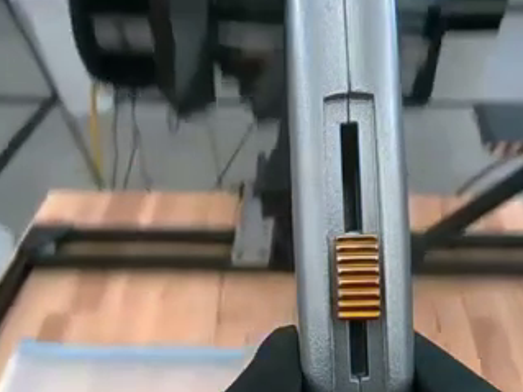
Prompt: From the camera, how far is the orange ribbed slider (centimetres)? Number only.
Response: 8

